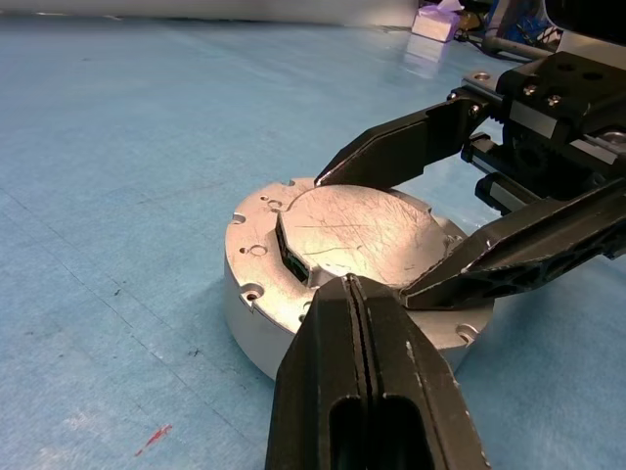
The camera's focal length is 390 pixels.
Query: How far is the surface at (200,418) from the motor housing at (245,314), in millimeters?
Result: around 34 mm
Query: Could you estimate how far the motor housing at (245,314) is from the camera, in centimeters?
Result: around 10.7 cm
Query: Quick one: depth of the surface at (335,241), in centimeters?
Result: around 11.9 cm
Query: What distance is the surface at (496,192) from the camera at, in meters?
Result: around 0.156 m
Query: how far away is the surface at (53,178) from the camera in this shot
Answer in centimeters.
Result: around 19.1 cm
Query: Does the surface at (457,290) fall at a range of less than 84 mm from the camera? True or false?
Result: false
